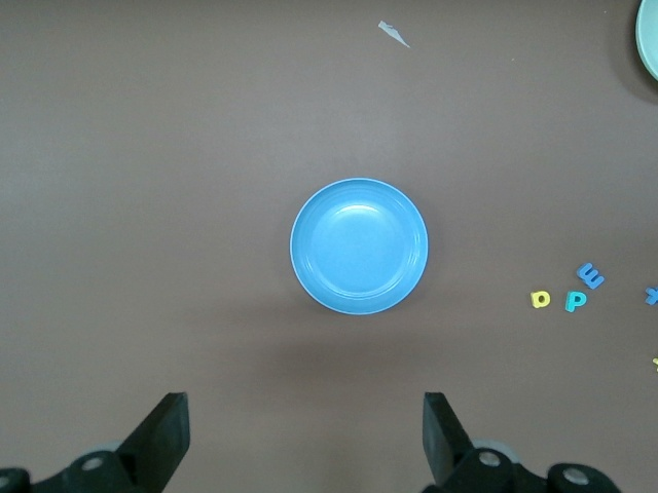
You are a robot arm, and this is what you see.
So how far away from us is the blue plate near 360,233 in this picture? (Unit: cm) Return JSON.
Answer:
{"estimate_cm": 58.5}
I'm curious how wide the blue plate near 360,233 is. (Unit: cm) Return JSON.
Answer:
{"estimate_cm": 19.6}
